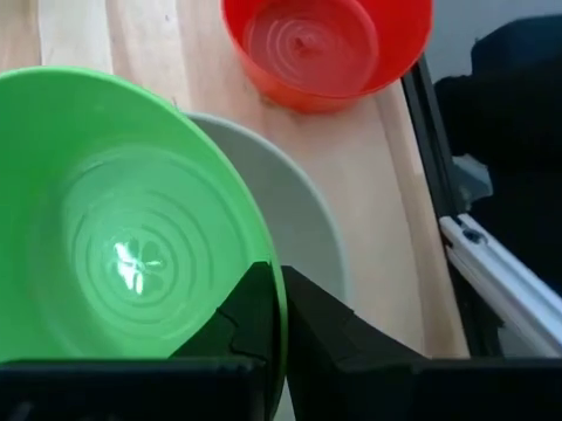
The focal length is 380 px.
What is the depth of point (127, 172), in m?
0.142
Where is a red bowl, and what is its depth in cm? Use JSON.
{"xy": [324, 48], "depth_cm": 25.4}
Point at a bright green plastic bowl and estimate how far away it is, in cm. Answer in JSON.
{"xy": [75, 234], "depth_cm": 14.8}
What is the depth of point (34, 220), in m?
0.146
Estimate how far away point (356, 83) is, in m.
0.246
